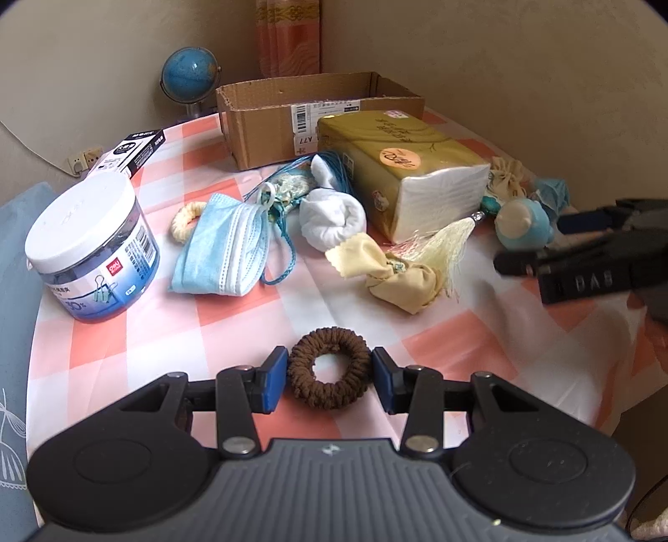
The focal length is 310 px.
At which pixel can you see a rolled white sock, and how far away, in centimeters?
(332, 219), 20.4 centimeters

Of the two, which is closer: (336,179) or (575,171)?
(336,179)

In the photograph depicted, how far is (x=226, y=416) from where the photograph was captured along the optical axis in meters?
0.072

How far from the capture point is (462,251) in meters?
0.230

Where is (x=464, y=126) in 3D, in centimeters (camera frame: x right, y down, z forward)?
(21.5, -24.7, 42.1)

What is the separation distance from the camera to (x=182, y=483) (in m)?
0.044

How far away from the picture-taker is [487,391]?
0.081 meters

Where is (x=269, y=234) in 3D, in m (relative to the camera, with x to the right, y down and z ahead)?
(-0.046, -0.035, 0.231)

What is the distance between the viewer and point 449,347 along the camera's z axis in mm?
174

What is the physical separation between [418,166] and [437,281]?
0.264 ft

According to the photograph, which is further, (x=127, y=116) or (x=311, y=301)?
(x=127, y=116)

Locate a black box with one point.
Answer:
[130,152]

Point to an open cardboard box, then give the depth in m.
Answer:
[292,113], 0.274 m

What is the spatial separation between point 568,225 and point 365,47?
620 millimetres

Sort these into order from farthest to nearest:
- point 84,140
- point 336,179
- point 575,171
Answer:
point 84,140 > point 575,171 > point 336,179

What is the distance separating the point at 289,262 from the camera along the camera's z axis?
21.9 cm

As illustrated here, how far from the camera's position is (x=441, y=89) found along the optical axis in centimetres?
43.9

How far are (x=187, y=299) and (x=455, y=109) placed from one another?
1.592 feet

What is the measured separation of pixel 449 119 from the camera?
1.442 feet

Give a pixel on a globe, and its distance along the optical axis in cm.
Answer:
(190, 75), 79.3 cm

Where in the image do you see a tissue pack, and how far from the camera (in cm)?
(401,167), 19.8 cm

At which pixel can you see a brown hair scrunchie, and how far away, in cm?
(330, 367), 16.1 cm

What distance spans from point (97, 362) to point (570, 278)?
28.5 cm
